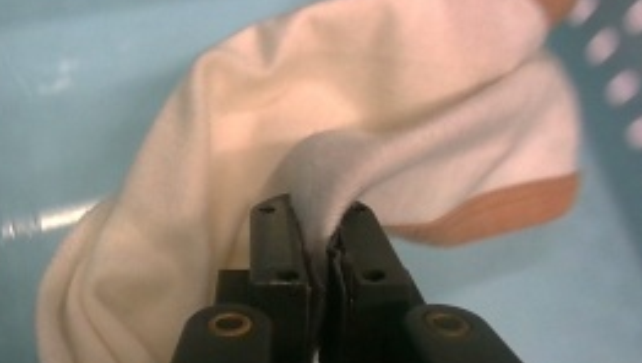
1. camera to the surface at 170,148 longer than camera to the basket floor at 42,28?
no
